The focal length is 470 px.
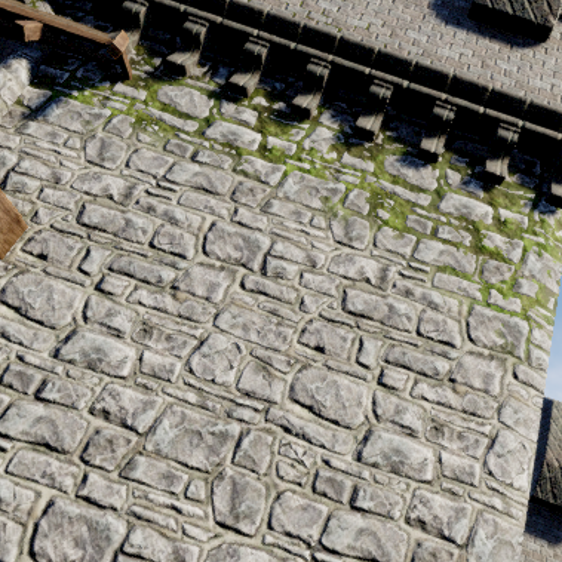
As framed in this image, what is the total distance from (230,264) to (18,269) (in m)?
2.45

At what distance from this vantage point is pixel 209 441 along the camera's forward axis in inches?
199

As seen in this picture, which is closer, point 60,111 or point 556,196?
point 556,196

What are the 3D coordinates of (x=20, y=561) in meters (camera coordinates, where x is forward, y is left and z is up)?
(4.54, 2.38, -2.60)

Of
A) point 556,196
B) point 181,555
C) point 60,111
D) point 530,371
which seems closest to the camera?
point 181,555

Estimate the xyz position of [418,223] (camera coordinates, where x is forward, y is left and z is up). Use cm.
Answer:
(643, -193, 79)

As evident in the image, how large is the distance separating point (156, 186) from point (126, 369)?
255 cm

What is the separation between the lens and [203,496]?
479cm

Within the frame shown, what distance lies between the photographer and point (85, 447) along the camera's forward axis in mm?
5030

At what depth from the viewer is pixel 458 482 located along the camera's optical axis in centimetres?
481

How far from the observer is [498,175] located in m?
6.63

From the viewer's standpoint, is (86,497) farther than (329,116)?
No

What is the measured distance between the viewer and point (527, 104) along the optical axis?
688 cm

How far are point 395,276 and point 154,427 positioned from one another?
3.36 metres

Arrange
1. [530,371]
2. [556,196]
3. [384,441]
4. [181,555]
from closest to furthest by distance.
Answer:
[181,555] → [384,441] → [530,371] → [556,196]

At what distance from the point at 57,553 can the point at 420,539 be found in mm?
3494

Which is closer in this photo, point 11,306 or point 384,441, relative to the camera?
point 384,441

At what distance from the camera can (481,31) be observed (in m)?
7.68

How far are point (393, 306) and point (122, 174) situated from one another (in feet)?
13.2

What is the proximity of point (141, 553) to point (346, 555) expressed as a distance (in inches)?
77.3

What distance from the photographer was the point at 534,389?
5.42 metres

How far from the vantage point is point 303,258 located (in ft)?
20.1

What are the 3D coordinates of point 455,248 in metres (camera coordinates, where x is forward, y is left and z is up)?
(6.24, -2.40, 0.43)
